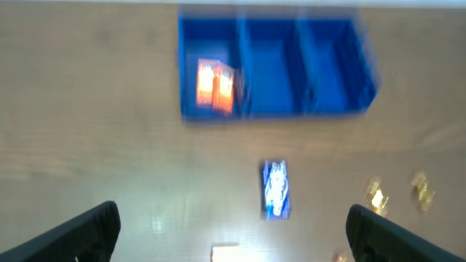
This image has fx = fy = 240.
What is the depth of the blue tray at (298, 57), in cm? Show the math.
Actual size ~ 16.5 cm
Edges: (277, 19), (278, 116)
Apparent size = sqrt((278 - 277)**2 + (116 - 19)**2) = 97 px
Distance from the camera = focal length * actual size / apparent size = 240 * 16.5 / 97 = 40.8 cm
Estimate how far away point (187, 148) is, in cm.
36.9
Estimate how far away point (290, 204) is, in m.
0.357
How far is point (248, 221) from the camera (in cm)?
34.3
